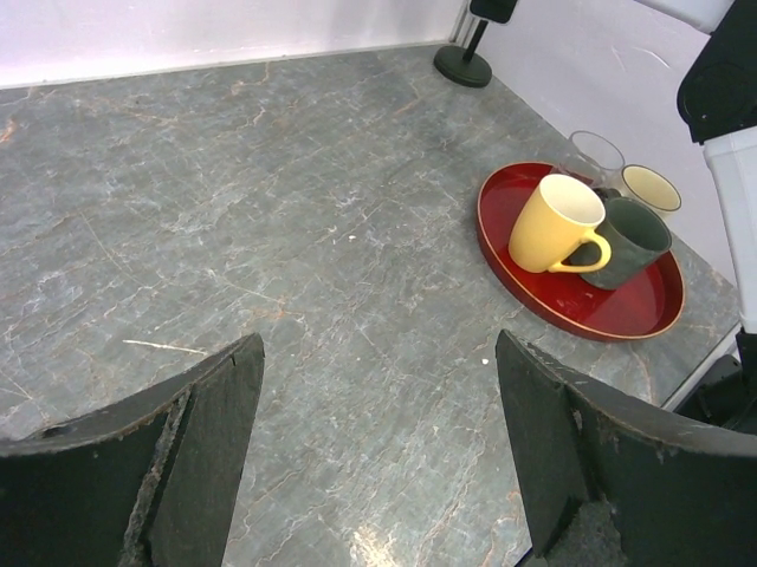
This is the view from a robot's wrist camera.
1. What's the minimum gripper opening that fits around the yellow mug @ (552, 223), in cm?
9.7
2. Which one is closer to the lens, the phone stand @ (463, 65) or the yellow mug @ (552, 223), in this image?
yellow mug
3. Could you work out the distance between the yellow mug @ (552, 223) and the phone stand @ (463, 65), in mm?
481
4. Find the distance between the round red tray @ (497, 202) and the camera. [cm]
64.4
